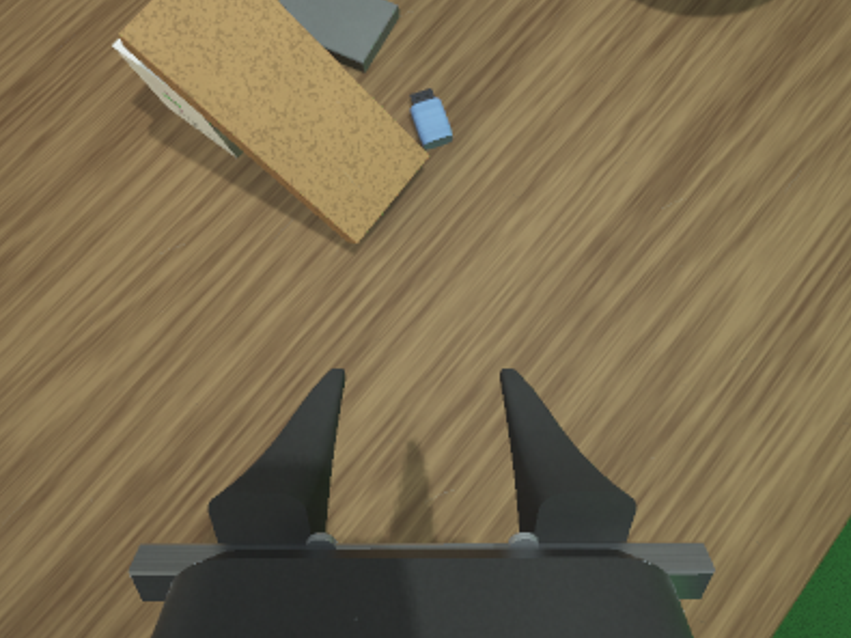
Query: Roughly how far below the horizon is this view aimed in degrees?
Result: 78
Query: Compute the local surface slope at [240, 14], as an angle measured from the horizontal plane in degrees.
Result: 34
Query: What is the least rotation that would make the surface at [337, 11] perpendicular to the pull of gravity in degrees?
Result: 0
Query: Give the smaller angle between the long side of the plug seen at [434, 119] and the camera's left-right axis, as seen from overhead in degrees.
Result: 73
